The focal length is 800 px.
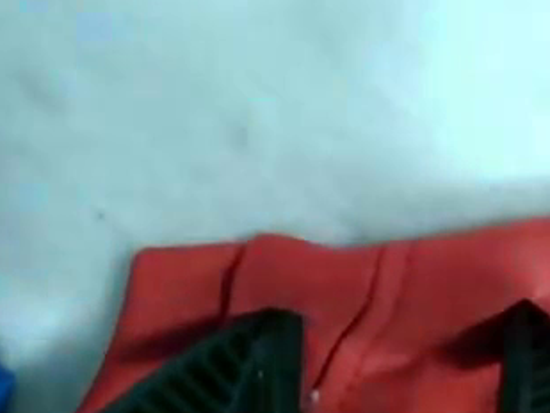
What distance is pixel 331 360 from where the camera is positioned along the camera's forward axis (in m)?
0.137

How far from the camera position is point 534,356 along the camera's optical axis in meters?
0.111

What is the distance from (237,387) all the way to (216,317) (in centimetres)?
3.0

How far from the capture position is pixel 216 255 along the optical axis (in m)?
0.139

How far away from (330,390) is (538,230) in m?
0.045

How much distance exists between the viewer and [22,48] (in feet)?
0.416

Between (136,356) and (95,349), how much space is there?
1.3 centimetres

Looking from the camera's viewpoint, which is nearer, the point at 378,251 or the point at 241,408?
the point at 241,408

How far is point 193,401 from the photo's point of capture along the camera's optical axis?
10.7 cm

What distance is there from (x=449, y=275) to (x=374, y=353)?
0.019 meters

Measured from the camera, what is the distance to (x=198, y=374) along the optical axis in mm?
114

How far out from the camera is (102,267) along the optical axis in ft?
0.476

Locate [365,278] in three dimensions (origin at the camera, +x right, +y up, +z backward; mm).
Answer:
(15, -12, -134)

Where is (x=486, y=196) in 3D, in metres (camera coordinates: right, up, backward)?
(0.035, 0.002, -0.132)

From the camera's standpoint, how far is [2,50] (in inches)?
5.00

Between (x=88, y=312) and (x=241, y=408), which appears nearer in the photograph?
(x=241, y=408)

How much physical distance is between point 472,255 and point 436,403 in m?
0.028

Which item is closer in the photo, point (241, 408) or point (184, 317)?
point (241, 408)

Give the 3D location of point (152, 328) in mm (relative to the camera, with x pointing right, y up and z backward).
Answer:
(-21, -21, -143)

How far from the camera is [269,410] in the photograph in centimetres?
12.4
